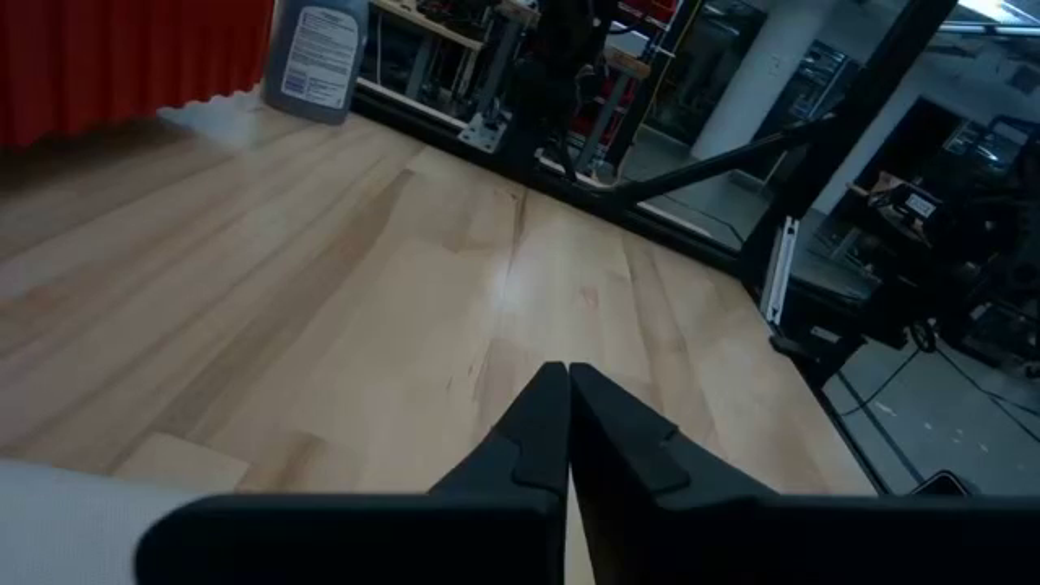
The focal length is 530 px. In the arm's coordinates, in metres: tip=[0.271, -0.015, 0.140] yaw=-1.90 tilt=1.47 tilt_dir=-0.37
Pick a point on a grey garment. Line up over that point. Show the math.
Grey garment: pixel (77, 517)
Where the gripper would land: below the picture
Error right in the picture ~ -0.105 m
Error up in the picture ~ 0.017 m
Picture right, in the arm's axes = (cos(yaw), sin(yaw)) = (cos(-1.90), sin(-1.90)) = (-0.323, -0.946)
Picture up, in the arm's axes = (-sin(yaw), cos(yaw)) = (0.946, -0.323)
Move = error right * picture right + error up * picture up = -0.105 * (-0.323, -0.946) + 0.017 * (0.946, -0.323) = (0.050, 0.094) m
Target = tip + move = (0.271, -0.015) + (0.050, 0.094) = (0.321, 0.079) m
Distance to move = sqrt(0.050**2 + 0.094**2) = 0.106 m
Lined up before moving (within 0.02 m)? 0.106 >= 0.02, so no
